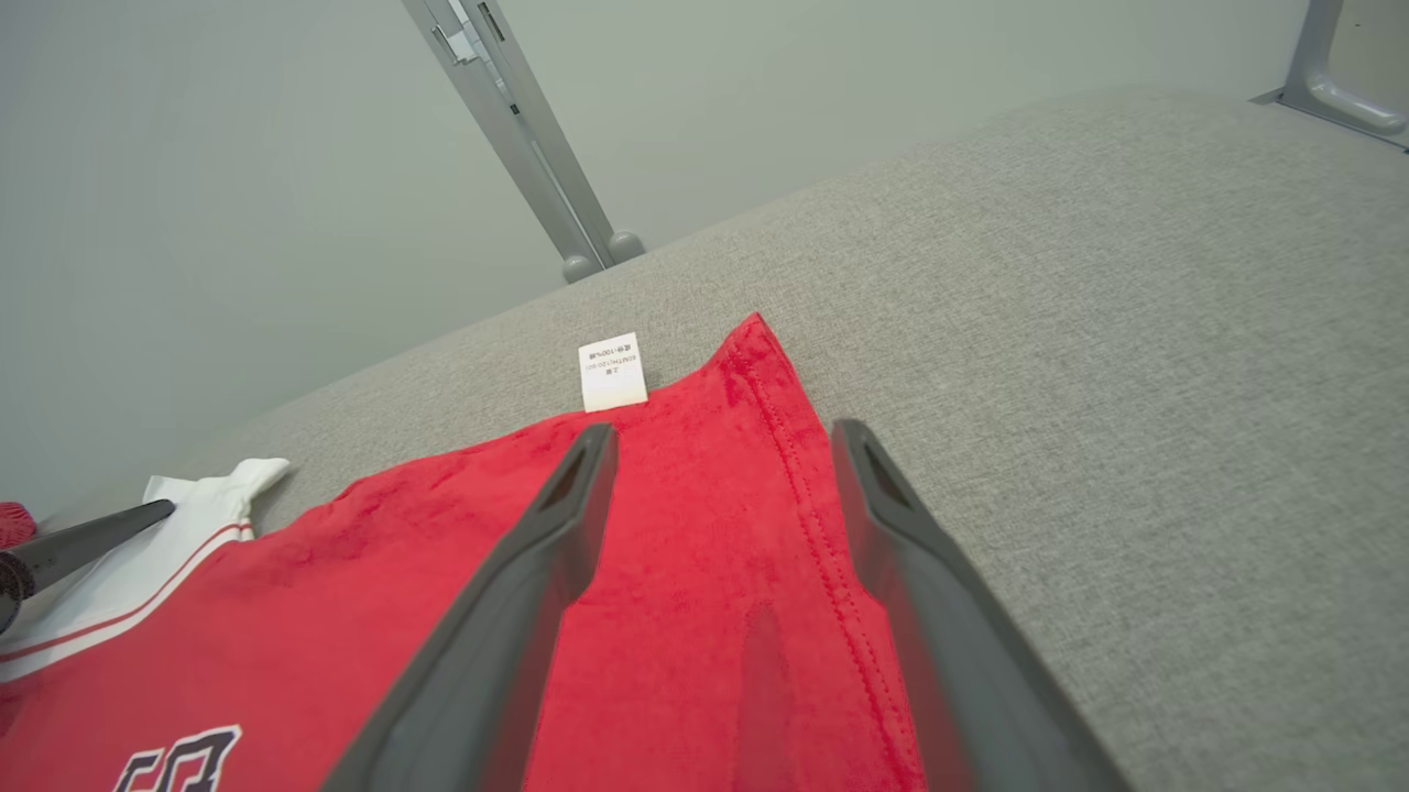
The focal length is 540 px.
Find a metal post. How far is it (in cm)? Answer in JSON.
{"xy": [517, 133], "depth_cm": 54.9}
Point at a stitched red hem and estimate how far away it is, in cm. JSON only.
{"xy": [814, 528], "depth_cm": 16.4}
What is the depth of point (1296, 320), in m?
0.166
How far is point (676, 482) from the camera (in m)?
0.196
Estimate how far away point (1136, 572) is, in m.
0.134
